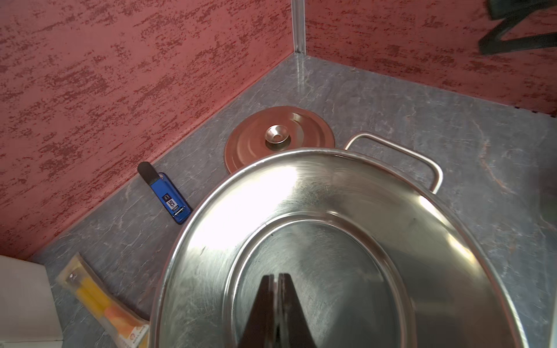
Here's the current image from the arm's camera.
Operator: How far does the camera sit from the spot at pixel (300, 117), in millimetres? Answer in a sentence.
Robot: The camera sees the spot at pixel (300, 117) at a depth of 505 millimetres.
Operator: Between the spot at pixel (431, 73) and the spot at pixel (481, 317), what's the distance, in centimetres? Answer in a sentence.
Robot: The Euclidean distance from the spot at pixel (431, 73) to the spot at pixel (481, 317) measures 63.0 centimetres.
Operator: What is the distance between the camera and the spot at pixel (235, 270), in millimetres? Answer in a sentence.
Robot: Measured from the camera, the spot at pixel (235, 270) is 313 millimetres away.
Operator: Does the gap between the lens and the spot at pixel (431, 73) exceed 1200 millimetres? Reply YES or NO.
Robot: NO.
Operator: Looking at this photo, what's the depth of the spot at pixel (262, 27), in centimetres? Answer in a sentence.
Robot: The camera sees the spot at pixel (262, 27) at a depth of 62.2 centimetres.
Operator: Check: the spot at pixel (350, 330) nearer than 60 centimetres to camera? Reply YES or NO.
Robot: YES.
